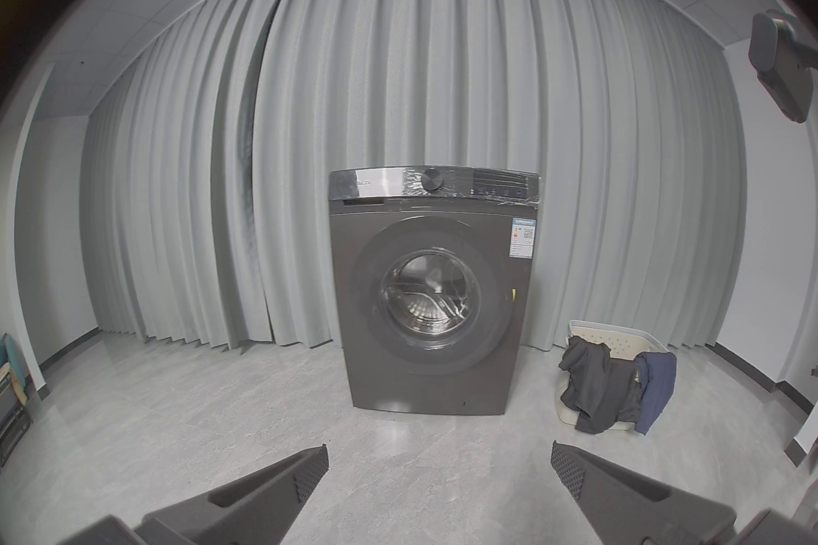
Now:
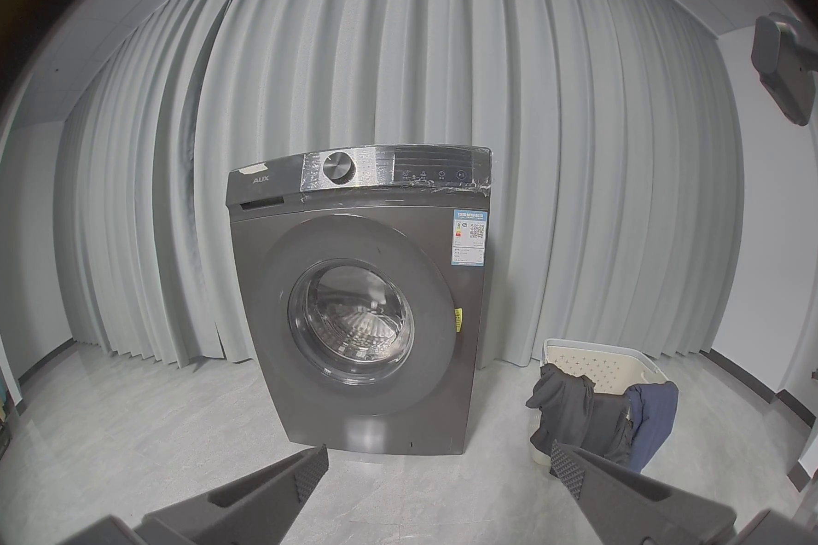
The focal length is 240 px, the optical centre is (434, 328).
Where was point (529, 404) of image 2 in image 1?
[561, 366]
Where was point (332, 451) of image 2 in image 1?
[392, 414]
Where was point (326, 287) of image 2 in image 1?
[406, 273]
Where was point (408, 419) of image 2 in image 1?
[465, 380]
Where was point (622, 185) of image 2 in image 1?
[632, 194]
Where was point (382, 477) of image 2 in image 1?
[439, 432]
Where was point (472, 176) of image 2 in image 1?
[527, 194]
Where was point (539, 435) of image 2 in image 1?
[568, 392]
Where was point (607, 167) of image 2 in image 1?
[620, 178]
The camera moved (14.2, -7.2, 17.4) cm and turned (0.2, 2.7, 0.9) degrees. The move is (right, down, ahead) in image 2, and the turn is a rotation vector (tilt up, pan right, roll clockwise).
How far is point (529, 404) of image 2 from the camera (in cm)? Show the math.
Same point in image 1: (561, 366)
Lens distortion: too large to triangulate
Depth ≈ 56.8 cm
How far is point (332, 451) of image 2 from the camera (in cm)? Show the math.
Same point in image 1: (392, 414)
Lens distortion: too large to triangulate
Depth ≈ 70.7 cm
